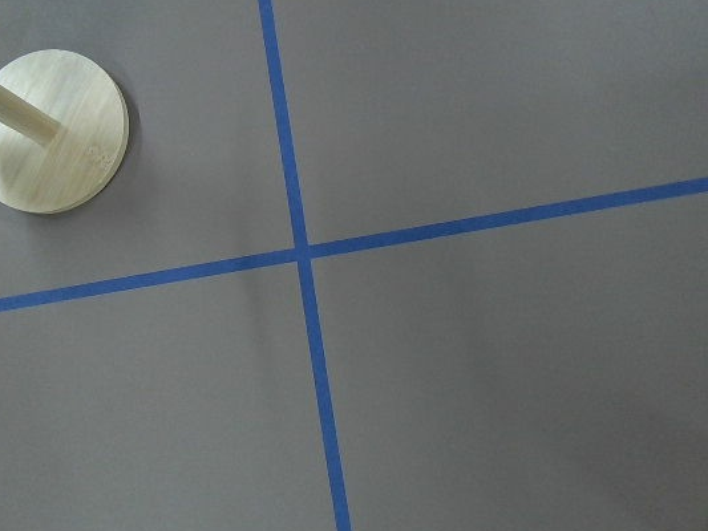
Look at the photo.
Query: So how far away from us is the spot at (122, 120) in this picture?
A: 73.8 inches
B: 36.5 inches
C: 18.0 inches
D: 149.5 inches
Result: C
Query: Give the 3D distance separating the spot at (658, 295) and the spot at (122, 120).
A: 15.9 inches
B: 22.6 inches
Result: A
Query: Camera-to-spot at (148, 410) range?
A: 17.6 inches
B: 9.5 inches
Result: A
Query: Depth to the spot at (89, 274), please.
A: 34.6 inches
B: 18.1 inches
Result: B
